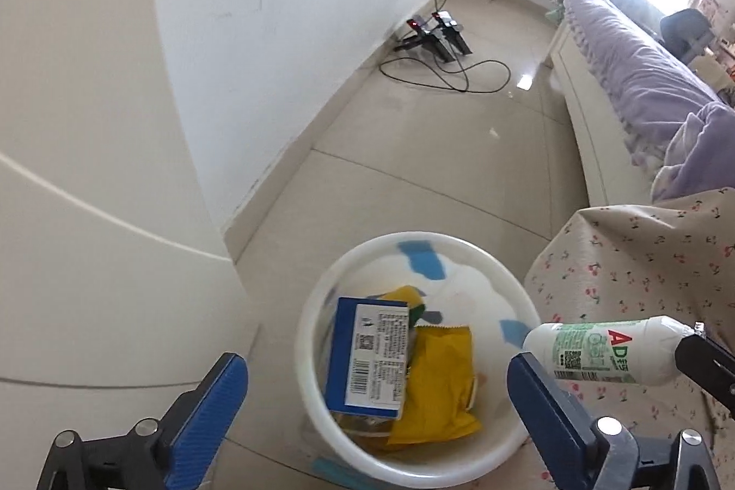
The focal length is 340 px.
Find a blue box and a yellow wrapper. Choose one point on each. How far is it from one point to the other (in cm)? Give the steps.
Blue box: pixel (367, 362), depth ≈ 24.0 cm
Yellow wrapper: pixel (438, 400), depth ≈ 24.7 cm
Offset across the image ≈ 6.5 cm
Depth offset = 24.7 - 24.0 = 0.7 cm
Distance = √(offset across the image² + depth offset²) = √(6.5² + 0.7²) = 6.5 cm
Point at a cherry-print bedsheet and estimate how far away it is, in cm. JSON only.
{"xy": [661, 288], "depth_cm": 26.9}
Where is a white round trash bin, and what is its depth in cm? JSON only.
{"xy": [516, 296], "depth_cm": 24.7}
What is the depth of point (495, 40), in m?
1.292
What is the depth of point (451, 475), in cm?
17.6
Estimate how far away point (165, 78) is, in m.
0.130
